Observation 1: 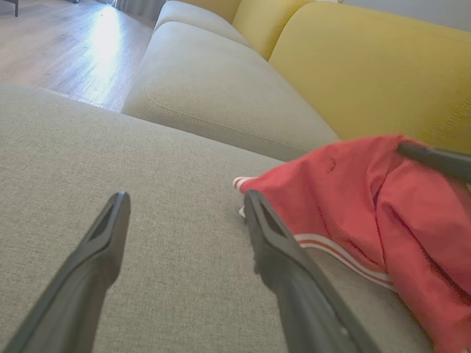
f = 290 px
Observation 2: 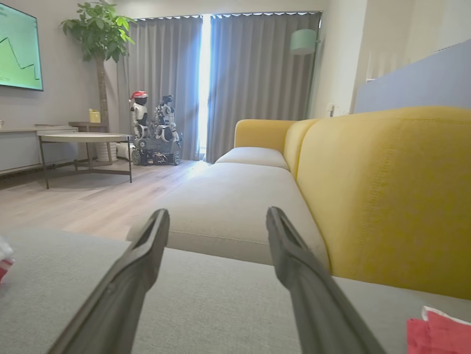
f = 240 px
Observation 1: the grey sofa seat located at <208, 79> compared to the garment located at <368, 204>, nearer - the garment
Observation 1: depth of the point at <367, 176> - 30 cm
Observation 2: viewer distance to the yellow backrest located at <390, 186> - 50 cm
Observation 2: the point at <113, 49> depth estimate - 303 cm
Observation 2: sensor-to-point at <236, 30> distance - 353 cm
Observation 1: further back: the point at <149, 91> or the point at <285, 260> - the point at <149, 91>
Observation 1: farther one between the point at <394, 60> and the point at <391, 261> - the point at <394, 60>
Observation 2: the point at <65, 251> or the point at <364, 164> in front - the point at <65, 251>
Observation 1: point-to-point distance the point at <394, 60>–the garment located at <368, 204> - 67 cm
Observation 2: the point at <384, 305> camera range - 36 cm
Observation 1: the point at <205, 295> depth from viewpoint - 21 cm
